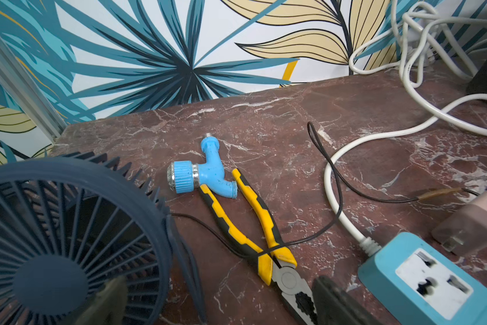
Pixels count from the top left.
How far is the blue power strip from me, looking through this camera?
5.3 in

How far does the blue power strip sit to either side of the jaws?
5.9 in to the right

